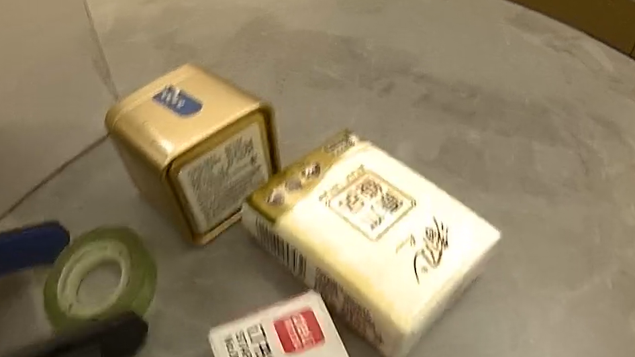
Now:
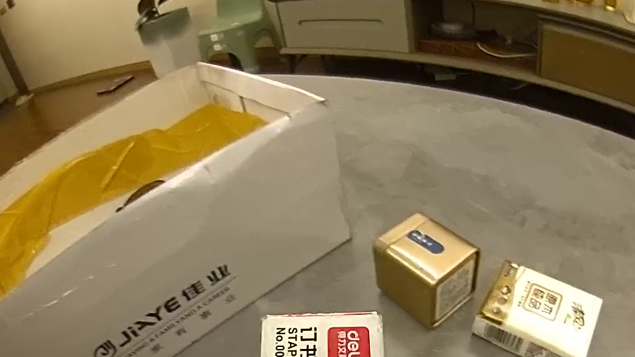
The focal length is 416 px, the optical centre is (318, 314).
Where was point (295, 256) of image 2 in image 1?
[40, 152]
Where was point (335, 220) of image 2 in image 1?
[94, 94]
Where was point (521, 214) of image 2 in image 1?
[389, 80]
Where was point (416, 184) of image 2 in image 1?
[243, 49]
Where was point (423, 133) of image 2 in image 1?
out of view
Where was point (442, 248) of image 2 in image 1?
[202, 107]
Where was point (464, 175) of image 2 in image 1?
[316, 36]
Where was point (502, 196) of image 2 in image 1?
[365, 59]
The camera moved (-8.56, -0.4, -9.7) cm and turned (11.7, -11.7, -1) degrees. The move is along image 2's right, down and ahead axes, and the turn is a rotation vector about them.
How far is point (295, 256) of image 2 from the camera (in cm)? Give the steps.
Same point in image 1: (40, 152)
Lens distortion: too large to triangulate
Depth by eye ≈ 30.0 cm
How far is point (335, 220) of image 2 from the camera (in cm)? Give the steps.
Same point in image 1: (94, 94)
Lens distortion: too large to triangulate
Depth by eye ≈ 30.4 cm
